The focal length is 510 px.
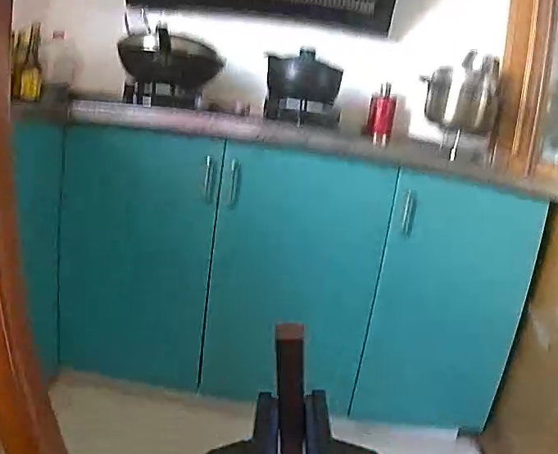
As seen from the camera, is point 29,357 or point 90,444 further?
point 90,444

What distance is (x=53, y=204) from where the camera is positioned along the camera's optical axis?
1.208 m

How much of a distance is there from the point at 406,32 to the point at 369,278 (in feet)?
2.960

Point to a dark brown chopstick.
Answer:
(288, 451)

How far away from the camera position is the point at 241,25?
5.255ft

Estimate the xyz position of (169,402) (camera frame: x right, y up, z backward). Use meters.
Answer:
(-0.316, -0.495, -1.345)

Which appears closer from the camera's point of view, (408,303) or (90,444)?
(90,444)

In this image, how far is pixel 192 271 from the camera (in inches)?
49.88

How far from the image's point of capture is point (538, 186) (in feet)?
3.871

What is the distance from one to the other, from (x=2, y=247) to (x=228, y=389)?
1.189 metres

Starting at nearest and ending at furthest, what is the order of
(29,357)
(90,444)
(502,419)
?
(29,357) → (90,444) → (502,419)

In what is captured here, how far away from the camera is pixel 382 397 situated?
132.6cm

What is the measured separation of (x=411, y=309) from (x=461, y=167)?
0.388 meters

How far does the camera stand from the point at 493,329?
126.7 centimetres

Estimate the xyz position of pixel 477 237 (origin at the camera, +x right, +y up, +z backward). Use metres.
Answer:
(0.505, -0.018, -1.215)

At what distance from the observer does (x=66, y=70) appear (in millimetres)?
1634

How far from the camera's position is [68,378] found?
1.354 meters

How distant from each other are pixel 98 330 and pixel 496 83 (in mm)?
1433
